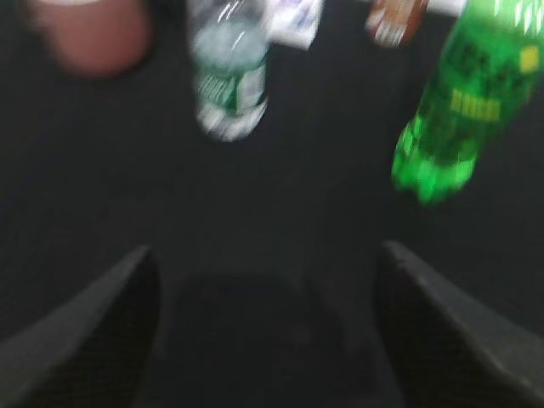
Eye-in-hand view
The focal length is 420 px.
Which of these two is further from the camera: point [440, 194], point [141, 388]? Point [440, 194].
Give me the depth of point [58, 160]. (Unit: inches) 13.3 inches.
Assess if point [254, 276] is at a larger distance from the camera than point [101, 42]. Nope.
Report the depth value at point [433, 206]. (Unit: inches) 12.9 inches.
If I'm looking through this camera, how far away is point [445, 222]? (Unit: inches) 12.6 inches.
